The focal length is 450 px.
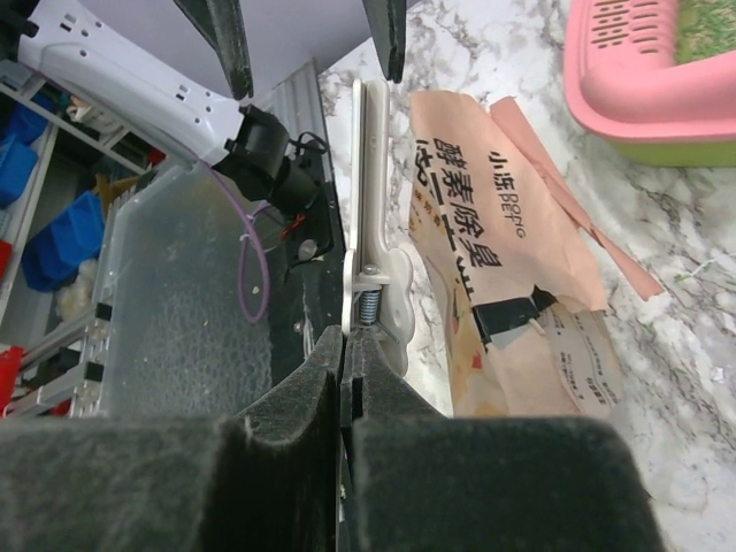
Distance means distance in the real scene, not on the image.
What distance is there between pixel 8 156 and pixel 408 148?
2.332m

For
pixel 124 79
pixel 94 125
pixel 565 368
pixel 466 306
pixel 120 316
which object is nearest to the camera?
pixel 565 368

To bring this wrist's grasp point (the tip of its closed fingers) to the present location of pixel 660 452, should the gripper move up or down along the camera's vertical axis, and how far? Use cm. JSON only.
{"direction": "down", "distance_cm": 10.2}

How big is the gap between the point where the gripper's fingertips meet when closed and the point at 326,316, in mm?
379

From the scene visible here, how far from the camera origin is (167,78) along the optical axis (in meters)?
0.445

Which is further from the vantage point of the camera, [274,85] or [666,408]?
[274,85]

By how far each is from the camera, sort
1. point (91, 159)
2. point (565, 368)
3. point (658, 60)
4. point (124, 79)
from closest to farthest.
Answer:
point (565, 368)
point (658, 60)
point (124, 79)
point (91, 159)

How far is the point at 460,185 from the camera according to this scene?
0.284m

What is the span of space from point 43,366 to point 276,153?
751 millimetres

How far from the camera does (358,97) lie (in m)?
0.147

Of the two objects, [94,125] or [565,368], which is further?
[94,125]

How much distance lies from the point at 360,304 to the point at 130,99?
15.80 inches

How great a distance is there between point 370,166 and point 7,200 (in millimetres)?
2595

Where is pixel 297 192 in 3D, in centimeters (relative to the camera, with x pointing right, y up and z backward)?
(-9.3, 10.9, -57.6)

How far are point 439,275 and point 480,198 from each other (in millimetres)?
83

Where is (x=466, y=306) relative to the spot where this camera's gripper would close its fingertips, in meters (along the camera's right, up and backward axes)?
(0.070, 0.000, -0.149)

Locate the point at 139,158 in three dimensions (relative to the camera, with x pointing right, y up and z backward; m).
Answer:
(-1.306, 0.680, -2.547)

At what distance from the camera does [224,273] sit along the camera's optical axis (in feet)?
2.184

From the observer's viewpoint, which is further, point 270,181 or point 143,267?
point 143,267

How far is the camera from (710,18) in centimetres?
39.8

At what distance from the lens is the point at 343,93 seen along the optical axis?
2.223ft

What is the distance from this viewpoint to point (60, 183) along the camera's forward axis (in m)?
2.476

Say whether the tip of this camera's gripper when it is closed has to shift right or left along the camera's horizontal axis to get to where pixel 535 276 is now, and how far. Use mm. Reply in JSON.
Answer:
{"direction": "right", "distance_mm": 101}

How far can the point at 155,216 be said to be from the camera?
0.864 metres

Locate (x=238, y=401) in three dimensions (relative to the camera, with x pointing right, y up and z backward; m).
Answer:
(-0.161, -0.151, -0.552)

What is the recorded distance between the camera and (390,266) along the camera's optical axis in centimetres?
16.5

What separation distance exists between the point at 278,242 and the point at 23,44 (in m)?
0.331
